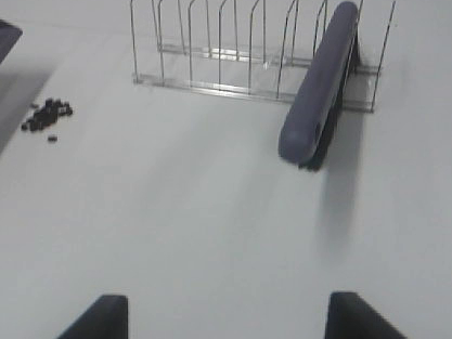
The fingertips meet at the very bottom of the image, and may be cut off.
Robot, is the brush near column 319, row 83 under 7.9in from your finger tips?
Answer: no
